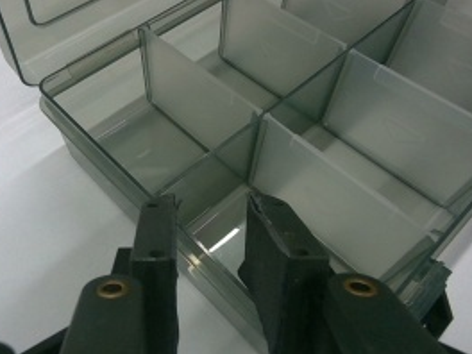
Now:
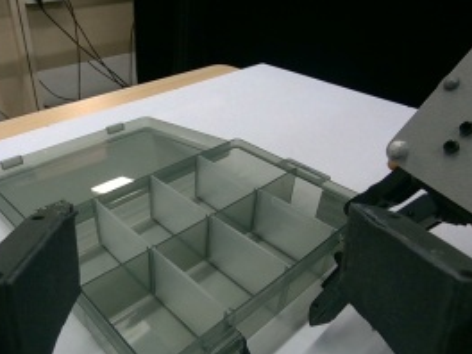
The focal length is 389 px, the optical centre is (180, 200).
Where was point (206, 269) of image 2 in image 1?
[321, 136]
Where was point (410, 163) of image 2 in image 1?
moved
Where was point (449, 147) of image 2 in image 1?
moved
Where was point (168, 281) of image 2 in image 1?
[295, 172]
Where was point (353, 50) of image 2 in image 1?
out of view
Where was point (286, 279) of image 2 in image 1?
out of view
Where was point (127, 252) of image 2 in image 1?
[204, 119]
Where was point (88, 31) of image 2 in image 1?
out of view
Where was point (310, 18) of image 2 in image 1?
out of view
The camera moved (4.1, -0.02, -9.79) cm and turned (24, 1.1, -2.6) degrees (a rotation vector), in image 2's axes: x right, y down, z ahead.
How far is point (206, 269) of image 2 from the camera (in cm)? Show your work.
In image 1: (321, 136)
Lens distortion: small
Without the rotation = (321, 136) rotated by (-24, -1.1, 2.6) degrees = (315, 308)
Parallax in x = 315 − 206 = 109 px
Pixels from centre = 315 − 180 = 135 px
Depth = (focal length × move right − pixels from centre × move ahead) / parallax = (389 × 4.1 − 135 × (-9.79)) / 109 = (1594.9 − (-1321.65)) / 109 = 2916.55 / 109 = 26.8 cm
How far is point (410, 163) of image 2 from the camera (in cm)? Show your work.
In image 1: it moved, so can't triangulate
Depth ≈ 14.4 cm
